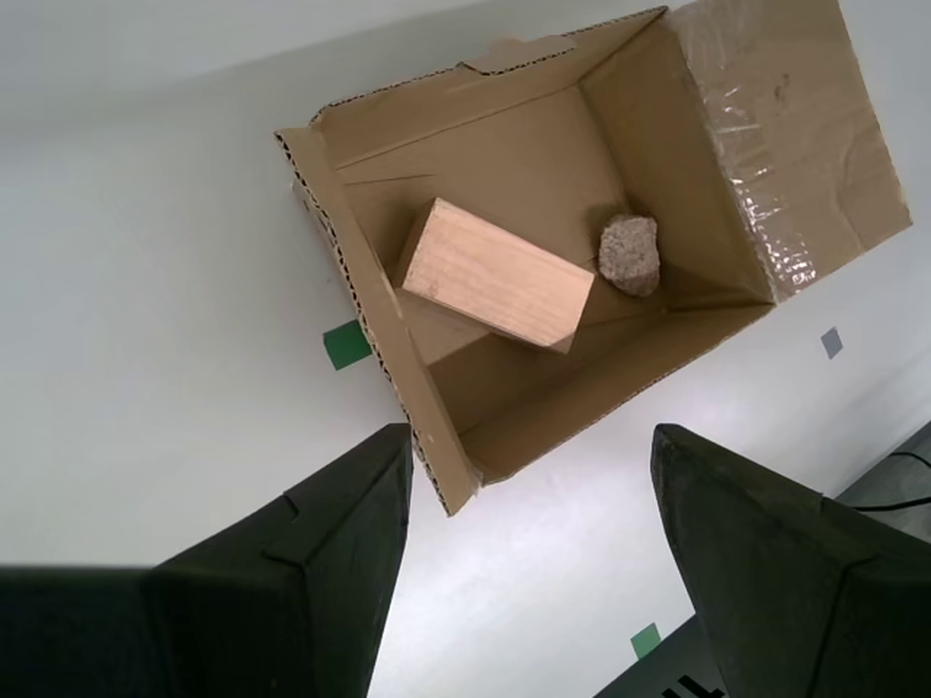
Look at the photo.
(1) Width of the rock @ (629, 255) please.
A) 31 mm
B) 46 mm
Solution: B) 46 mm
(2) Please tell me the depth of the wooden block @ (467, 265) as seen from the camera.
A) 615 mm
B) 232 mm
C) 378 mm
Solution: C) 378 mm
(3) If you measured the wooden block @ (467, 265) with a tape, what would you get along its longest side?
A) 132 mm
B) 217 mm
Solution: A) 132 mm
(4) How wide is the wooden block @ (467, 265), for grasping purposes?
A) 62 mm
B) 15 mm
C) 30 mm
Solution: A) 62 mm
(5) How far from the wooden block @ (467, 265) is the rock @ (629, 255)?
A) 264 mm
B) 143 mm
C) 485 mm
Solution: B) 143 mm
